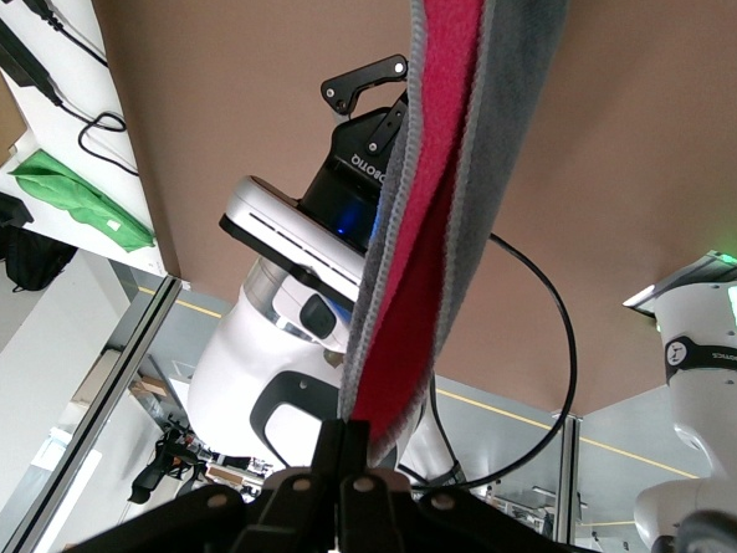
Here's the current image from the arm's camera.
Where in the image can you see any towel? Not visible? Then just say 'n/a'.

439,221

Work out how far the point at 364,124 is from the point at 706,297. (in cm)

66.2 cm

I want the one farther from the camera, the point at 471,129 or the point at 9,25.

the point at 9,25

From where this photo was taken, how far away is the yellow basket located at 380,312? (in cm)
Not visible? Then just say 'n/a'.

n/a

